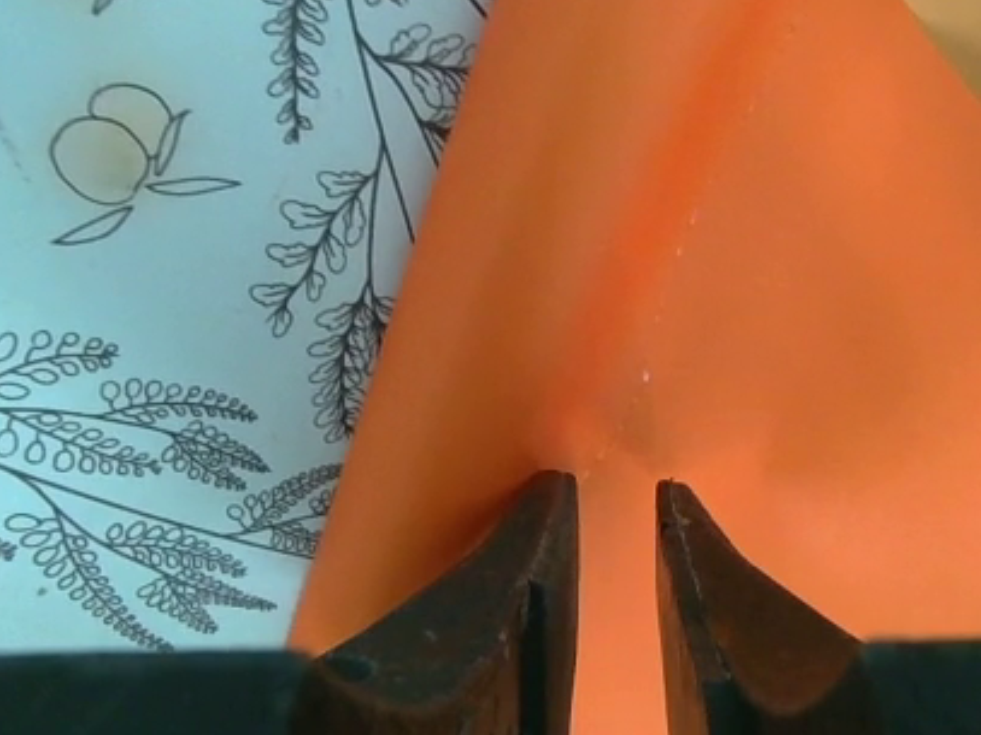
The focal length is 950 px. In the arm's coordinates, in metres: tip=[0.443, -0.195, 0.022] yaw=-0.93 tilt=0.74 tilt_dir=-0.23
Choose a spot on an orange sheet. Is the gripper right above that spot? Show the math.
Orange sheet: at (736, 251)
Going straight down, the gripper lands at: (586, 473)
Error right in the image ≈ 0.026 m
Error up in the image ≈ 0.034 m
Image right, in the arm's axes = (cos(yaw), sin(yaw)) = (cos(-0.93), sin(-0.93)) = (0.598, -0.802)
Image up, in the arm's axes = (-sin(yaw), cos(yaw)) = (0.802, 0.598)
Move = error right × image right + error up × image up = 0.026 × (0.598, -0.802) + 0.034 × (0.802, 0.598) = (0.043, -0.001) m
Goal = tip + move = (0.443, -0.195) + (0.043, -0.001) = (0.486, -0.196) m
Length of the move = √(0.043² + (-0.001)²) = 0.043 m
Lined up (within 0.02 m)? 0.043 ≥ 0.02, so no
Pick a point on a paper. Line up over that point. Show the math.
Paper: at (162, 34)
Going straight down, the gripper lands at: (586, 473)
Error right in the image ≈ -0.052 m
Error up in the image ≈ 0.071 m
Image right, in the arm's axes = (cos(yaw), sin(yaw)) = (cos(-0.93), sin(-0.93)) = (0.598, -0.802)
Image up, in the arm's axes = (-sin(yaw), cos(yaw)) = (0.802, 0.598)
Move = error right × image right + error up × image up = -0.052 × (0.598, -0.802) + 0.071 × (0.802, 0.598) = (0.026, 0.084) m
Goal = tip + move = (0.443, -0.195) + (0.026, 0.084) = (0.469, -0.111) m
Length of the move = √(0.026² + 0.084²) = 0.088 m
Already lined up (within 0.02 m)? 0.088 ≥ 0.02, so no
